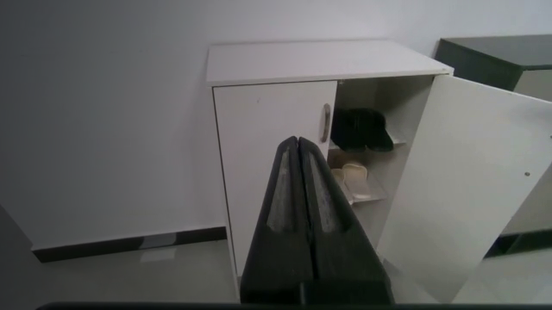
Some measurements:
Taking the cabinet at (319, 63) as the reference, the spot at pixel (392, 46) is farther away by 13.2 centimetres.
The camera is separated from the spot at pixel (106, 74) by 74.5 centimetres.
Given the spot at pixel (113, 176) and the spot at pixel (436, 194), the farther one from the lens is the spot at pixel (113, 176).
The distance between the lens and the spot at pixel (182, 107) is 83.6 centimetres.
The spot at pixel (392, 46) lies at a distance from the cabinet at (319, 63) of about 27.2 centimetres.
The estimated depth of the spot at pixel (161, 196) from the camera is 101.6 centimetres.
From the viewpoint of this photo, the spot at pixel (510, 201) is 59.3 centimetres away.
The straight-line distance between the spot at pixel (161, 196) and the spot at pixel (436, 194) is 88.2 centimetres.
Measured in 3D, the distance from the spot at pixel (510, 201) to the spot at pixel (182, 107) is 85.0 centimetres.
